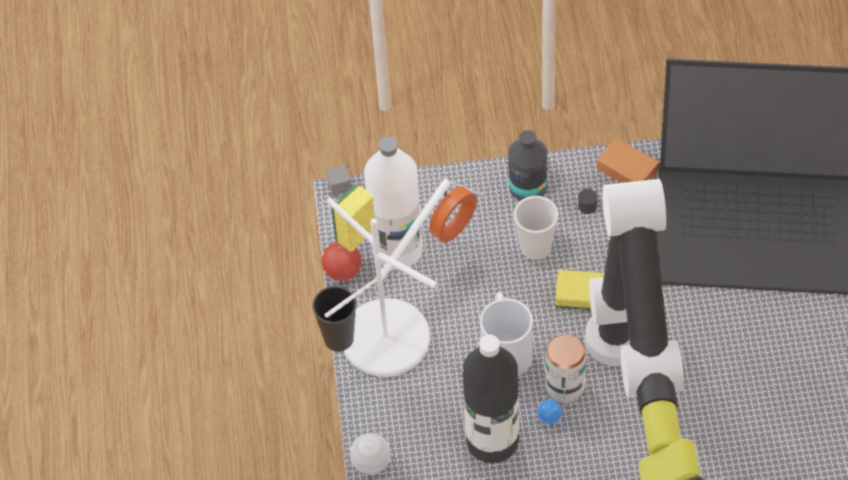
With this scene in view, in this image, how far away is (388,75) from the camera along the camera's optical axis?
5246mm

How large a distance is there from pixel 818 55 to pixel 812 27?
85 mm

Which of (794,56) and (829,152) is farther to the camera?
(794,56)

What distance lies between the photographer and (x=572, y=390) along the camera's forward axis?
3801mm

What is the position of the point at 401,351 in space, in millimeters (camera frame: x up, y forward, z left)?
(-189, 3891, 38)

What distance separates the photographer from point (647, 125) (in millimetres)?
5284

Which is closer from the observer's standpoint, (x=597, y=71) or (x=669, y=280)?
(x=669, y=280)

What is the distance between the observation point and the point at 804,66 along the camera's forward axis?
12.983 feet

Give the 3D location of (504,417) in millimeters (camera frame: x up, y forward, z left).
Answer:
(-284, 3663, -129)

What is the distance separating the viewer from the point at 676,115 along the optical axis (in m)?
4.02

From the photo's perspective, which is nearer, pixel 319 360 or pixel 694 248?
pixel 694 248

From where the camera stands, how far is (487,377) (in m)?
3.57

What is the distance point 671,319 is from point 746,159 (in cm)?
34.0

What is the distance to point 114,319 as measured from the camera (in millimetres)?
5050

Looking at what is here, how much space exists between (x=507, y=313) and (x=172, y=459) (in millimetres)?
1247

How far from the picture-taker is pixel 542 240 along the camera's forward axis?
393.9 cm

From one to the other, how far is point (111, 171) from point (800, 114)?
187.6cm
